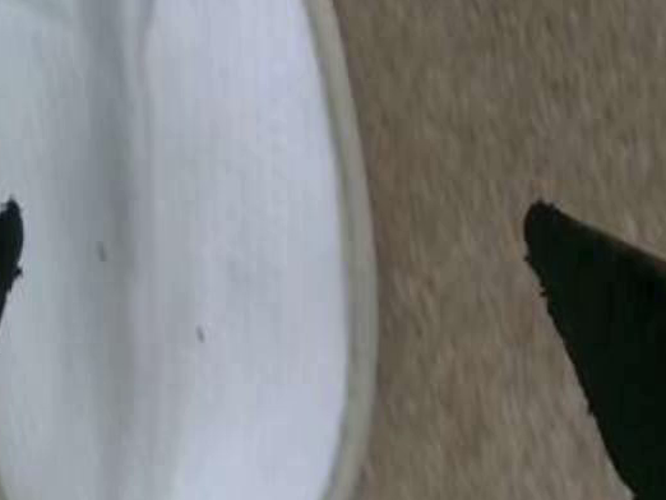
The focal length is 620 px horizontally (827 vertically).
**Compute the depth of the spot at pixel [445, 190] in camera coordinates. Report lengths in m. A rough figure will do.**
0.17 m.

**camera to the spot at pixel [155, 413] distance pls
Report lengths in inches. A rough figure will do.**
6 in.

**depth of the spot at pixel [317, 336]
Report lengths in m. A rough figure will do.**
0.17 m.

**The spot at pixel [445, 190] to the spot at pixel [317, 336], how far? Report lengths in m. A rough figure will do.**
0.04 m.

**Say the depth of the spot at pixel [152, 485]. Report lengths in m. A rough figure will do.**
0.17 m.

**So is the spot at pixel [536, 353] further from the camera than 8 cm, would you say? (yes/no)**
Yes.

